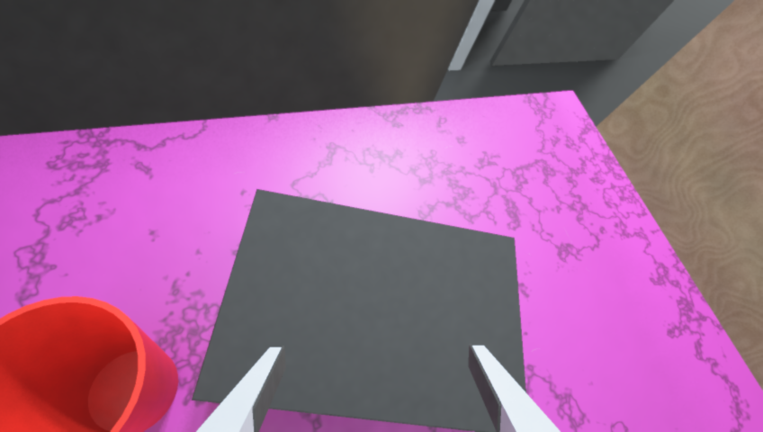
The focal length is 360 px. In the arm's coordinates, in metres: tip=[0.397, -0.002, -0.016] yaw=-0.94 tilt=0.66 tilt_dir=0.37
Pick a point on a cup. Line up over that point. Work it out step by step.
Cup: pixel (80, 370)
Where the gripper would land, going straight down: (359, 365)
Error right in the picture: about -0.168 m
Error up in the picture: about 0.000 m
Picture right, in the arm's axes = (cos(yaw), sin(yaw)) = (cos(-0.94), sin(-0.94)) = (0.590, -0.808)
Picture up, in the arm's axes = (-sin(yaw), cos(yaw)) = (0.808, 0.590)
Move = error right * picture right + error up * picture up = -0.168 * (0.590, -0.808) + 0.000 * (0.808, 0.590) = (-0.099, 0.136) m
New position = tip + move = (0.397, -0.002) + (-0.099, 0.136) = (0.298, 0.134) m
Length of the move = sqrt((-0.099)^2 + 0.136^2) = 0.168 m
Lined up already (within 0.02 m)? 0.168 >= 0.02, so no
